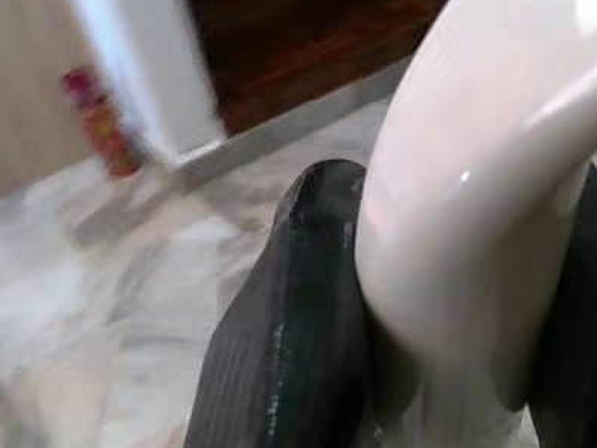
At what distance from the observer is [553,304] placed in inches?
2.54

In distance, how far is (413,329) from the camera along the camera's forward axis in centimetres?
6.3

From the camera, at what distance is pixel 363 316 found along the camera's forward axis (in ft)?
0.215

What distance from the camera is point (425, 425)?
0.247 ft

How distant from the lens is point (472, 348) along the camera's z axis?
0.063 meters

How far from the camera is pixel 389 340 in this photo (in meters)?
0.066
